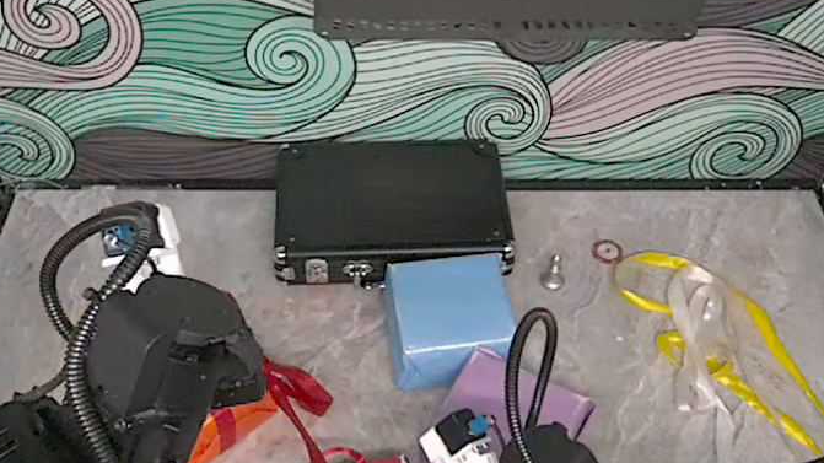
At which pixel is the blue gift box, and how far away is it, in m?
(448, 311), 1.009 m
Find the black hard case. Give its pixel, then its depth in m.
(351, 210), 1.143 m
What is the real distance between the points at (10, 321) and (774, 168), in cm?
105.3
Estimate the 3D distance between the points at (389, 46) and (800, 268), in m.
0.604
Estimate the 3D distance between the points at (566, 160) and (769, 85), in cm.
27.7
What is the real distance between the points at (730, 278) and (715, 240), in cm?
7.2
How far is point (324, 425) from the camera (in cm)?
99.8
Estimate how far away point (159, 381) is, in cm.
45.5
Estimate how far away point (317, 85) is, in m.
1.163
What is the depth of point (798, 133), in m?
1.227
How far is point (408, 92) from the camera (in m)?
1.166
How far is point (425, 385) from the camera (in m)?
1.008
